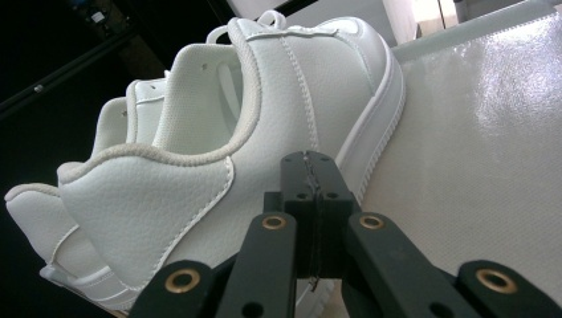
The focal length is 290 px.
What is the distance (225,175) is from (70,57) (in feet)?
4.24

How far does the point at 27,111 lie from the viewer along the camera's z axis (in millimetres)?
939

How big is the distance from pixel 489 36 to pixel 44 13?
1.35 metres

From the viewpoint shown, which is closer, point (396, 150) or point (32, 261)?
point (396, 150)

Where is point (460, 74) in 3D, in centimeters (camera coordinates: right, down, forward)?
(12.4, -5.8, 19.7)

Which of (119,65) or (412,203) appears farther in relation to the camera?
(119,65)

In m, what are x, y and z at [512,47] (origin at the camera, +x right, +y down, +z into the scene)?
(0.154, -0.074, 0.190)

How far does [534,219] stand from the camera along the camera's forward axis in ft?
0.38

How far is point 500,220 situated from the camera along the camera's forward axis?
0.399ft

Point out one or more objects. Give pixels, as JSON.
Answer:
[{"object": "white sneakers", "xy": [219, 153]}]

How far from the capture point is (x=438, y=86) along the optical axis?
0.659 feet

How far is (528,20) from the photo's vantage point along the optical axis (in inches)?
7.82

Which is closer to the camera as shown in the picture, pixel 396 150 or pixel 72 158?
pixel 396 150

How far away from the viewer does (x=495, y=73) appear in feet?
0.59

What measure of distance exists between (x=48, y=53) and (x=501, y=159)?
1.33m

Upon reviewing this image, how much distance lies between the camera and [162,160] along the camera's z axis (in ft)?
0.30

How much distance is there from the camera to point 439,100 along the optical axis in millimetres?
191

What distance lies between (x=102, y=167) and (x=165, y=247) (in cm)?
3.3
